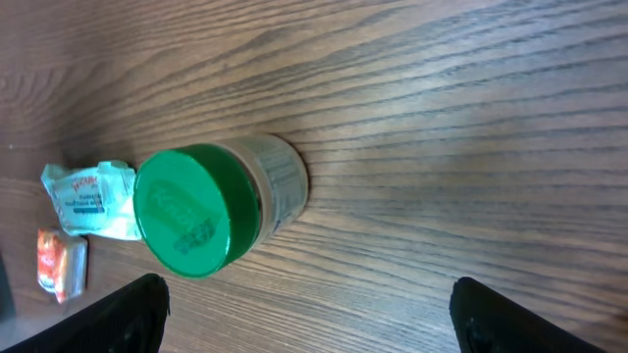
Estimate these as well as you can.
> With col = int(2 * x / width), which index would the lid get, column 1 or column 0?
Column 0.
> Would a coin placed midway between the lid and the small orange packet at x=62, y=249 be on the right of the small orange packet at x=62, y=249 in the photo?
Yes.
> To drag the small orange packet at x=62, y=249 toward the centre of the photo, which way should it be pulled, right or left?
Right.
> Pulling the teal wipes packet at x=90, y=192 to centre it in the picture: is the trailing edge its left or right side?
Left.
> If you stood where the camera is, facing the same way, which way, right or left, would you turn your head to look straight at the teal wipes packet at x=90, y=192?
Left.
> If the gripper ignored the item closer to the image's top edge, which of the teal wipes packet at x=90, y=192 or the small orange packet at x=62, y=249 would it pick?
The small orange packet.
